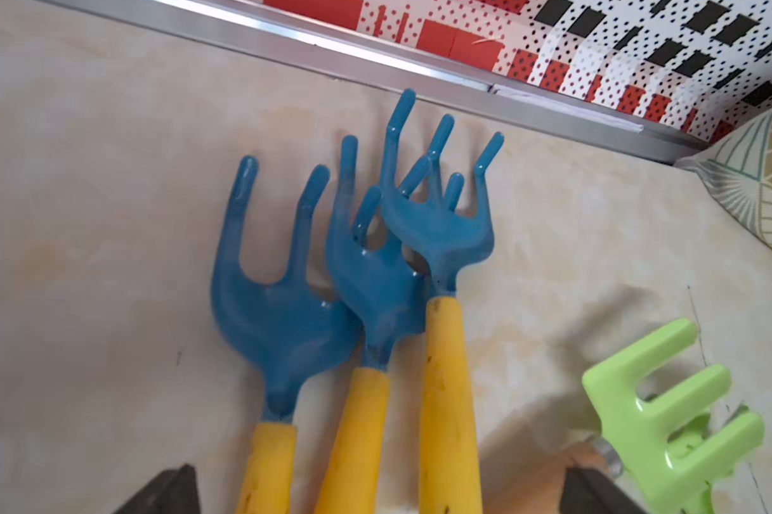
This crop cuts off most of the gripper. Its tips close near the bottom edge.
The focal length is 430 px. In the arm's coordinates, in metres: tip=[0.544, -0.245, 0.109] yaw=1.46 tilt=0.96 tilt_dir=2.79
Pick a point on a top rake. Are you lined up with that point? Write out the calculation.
Top rake: at (446, 414)
Going straight down, the gripper lands at: (300, 481)
Offset right in the image ≈ 0.054 m
Offset up in the image ≈ 0.024 m
Image right, in the arm's axes = (cos(yaw), sin(yaw)) = (cos(1.46), sin(1.46)) = (0.111, 0.994)
Image up, in the arm's axes = (-sin(yaw), cos(yaw)) = (-0.994, 0.111)
Move = offset right × image right + offset up × image up = 0.054 × (0.111, 0.994) + 0.024 × (-0.994, 0.111) = (-0.018, 0.056) m
New position = tip + move = (0.544, -0.245) + (-0.018, 0.056) = (0.526, -0.189) m
Distance to move = √((-0.018)² + 0.056²) = 0.059 m
Lined up (within 0.02 m)? 0.059 ≥ 0.02, so no
